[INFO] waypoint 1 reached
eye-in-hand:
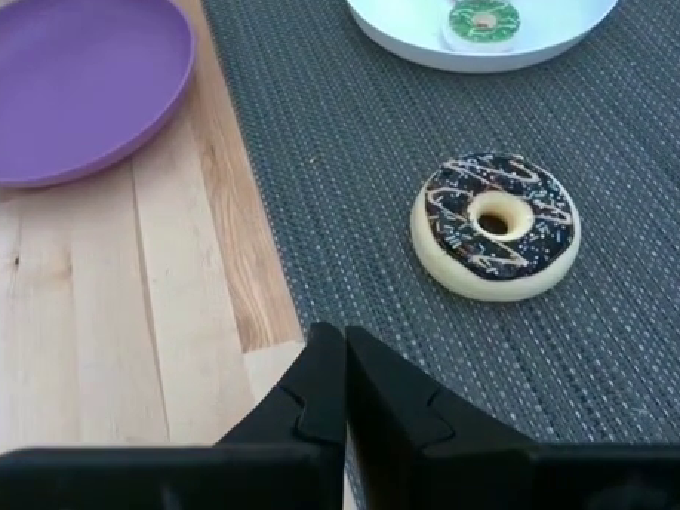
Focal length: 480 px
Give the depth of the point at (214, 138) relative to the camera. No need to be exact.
0.32 m
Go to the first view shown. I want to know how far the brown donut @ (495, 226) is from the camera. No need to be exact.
0.25 m
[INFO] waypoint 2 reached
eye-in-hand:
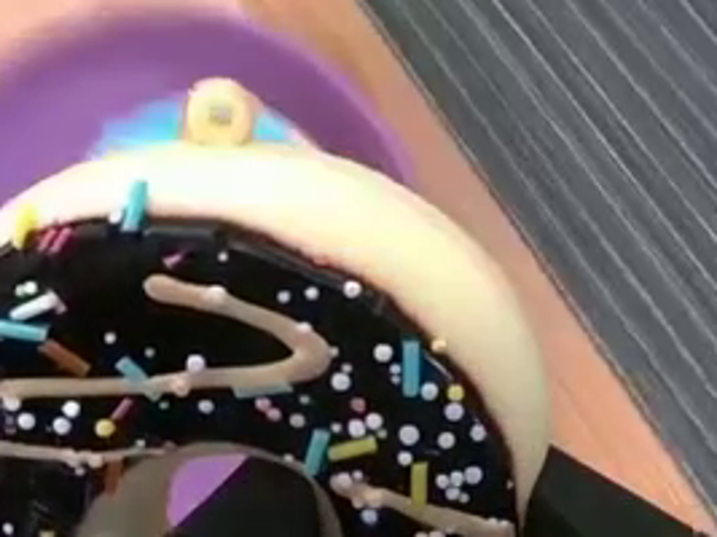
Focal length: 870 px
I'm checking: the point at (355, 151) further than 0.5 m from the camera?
nope
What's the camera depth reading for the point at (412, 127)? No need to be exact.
0.24 m
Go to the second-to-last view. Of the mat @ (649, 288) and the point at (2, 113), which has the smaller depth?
the mat @ (649, 288)
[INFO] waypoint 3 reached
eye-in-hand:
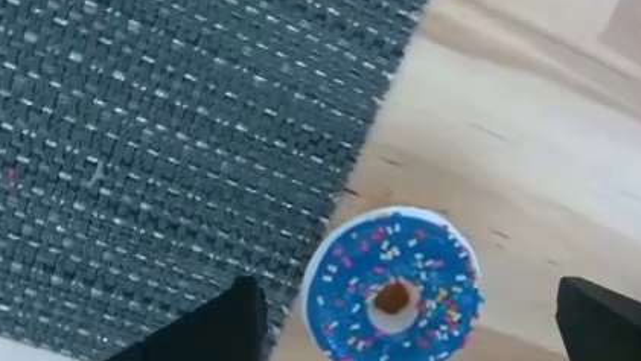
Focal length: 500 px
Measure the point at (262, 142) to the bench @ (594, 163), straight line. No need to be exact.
0.09 m
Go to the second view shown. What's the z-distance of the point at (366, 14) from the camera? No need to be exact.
0.26 m
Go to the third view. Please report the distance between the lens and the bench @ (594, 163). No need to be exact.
0.14 m
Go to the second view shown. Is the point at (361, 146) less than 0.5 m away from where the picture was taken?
yep
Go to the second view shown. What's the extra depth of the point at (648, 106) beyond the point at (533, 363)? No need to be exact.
0.14 m
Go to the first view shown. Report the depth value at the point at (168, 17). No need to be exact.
0.35 m
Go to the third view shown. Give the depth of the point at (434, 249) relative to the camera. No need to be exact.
0.12 m
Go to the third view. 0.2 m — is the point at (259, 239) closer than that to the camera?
yep
